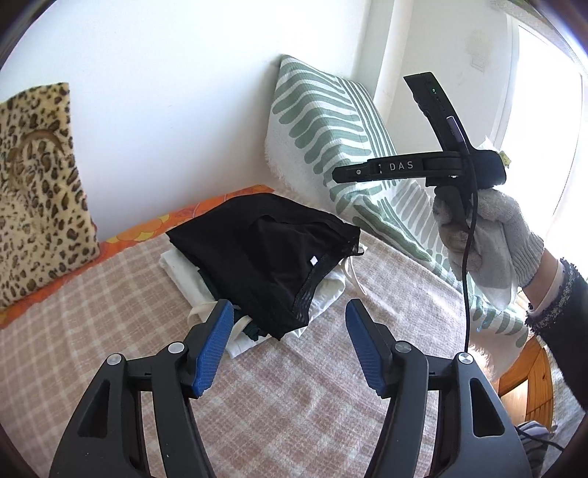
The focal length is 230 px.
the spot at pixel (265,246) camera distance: 11 inches.
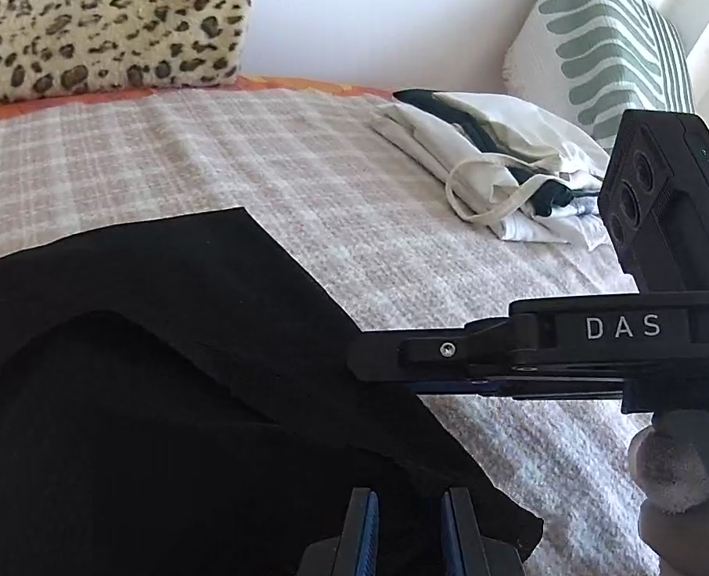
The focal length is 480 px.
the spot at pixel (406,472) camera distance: 6 inches.
